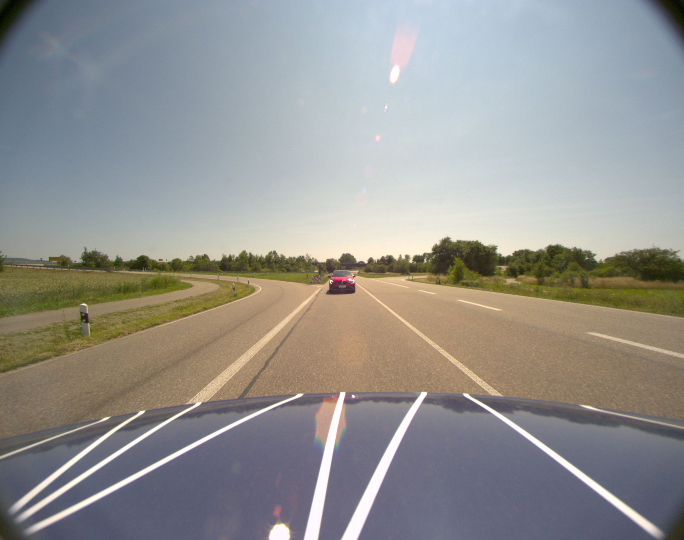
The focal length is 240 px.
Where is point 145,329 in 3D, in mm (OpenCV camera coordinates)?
(-6092, 1759, 7402)

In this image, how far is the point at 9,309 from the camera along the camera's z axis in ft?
34.1

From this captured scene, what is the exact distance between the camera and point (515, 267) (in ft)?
256

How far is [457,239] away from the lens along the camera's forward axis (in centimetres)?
5044

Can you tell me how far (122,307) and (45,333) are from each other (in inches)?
218

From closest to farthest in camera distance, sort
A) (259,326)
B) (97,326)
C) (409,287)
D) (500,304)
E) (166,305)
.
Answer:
(259,326) < (97,326) < (500,304) < (166,305) < (409,287)

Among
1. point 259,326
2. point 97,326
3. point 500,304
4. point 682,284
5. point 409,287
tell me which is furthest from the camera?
point 682,284

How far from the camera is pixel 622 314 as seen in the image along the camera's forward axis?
305 inches

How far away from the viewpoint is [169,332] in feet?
23.7

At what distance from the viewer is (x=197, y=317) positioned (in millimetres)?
9680

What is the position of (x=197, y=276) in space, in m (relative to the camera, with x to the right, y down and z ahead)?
(-30.65, 0.80, 50.36)

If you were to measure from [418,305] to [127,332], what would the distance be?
10.6m

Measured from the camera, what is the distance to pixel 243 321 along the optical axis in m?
8.44

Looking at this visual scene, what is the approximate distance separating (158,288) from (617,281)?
5629 cm

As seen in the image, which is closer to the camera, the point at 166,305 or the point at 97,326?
the point at 97,326

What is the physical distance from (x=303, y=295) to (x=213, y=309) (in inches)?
244

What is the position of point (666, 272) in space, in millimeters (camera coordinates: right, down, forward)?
(52855, -49, 39232)

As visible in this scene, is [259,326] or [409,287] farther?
[409,287]

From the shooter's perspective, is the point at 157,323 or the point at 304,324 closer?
the point at 304,324

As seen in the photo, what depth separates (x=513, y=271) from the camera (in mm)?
78188

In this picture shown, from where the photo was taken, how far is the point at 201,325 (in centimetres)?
807

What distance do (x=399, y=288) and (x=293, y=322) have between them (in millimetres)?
13083

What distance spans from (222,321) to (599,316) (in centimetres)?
1250
